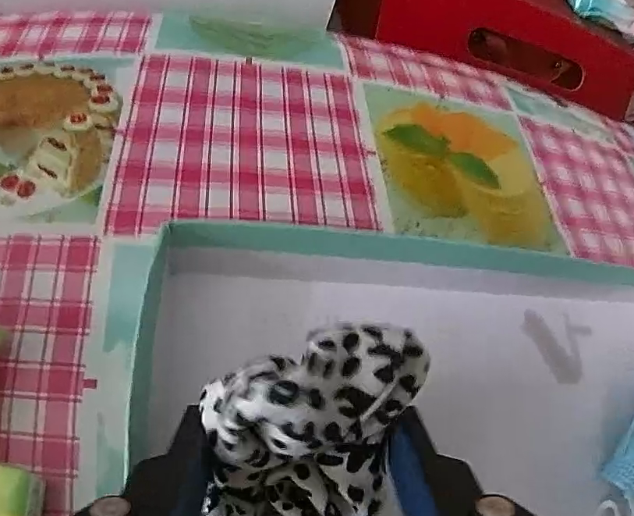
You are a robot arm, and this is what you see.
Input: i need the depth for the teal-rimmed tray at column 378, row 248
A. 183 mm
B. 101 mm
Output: A
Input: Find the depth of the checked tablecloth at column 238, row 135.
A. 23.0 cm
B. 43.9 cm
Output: A
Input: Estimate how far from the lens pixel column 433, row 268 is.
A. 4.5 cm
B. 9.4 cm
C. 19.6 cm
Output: C
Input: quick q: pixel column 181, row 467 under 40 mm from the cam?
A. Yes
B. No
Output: B
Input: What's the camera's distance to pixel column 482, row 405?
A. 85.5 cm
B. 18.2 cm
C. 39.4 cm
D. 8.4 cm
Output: B
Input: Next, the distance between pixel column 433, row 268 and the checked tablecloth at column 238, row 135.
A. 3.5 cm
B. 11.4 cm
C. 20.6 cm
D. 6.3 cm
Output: B
